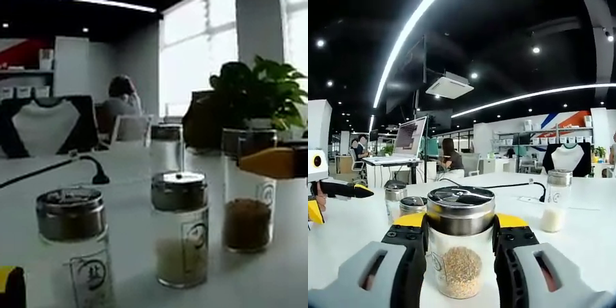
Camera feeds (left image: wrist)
Question: Is the spot at pixel (218, 86) less than 70 centimetres out from the lens?
Answer: No.

Question: In three-dimensional space, how far apart are the potted plant @ (256, 98) and the spot at pixel (15, 138)?
Answer: It's about 99.0 centimetres.

Question: depth of the potted plant @ (256, 98)
Answer: About 94.8 centimetres.

Question: Let me check the distance from the spot at pixel (158, 8) to the spot at pixel (124, 40).
Answer: It comes to 130.5 centimetres.

Question: I'd like to know which is nearer the camera: the spot at pixel (194, 149) or the spot at pixel (23, 78).
Answer: Pretty sure it's the spot at pixel (194, 149).

Question: Which is the more distant of the spot at pixel (124, 40) and the spot at pixel (234, 124)?
Answer: The spot at pixel (124, 40) is the more distant one.

Question: How far does the spot at pixel (218, 86) sit from the spot at pixel (23, 78)?
Answer: ~444.0 centimetres

Question: What's the depth to the spot at pixel (158, 8)?
Answer: I'd say 412.7 centimetres.

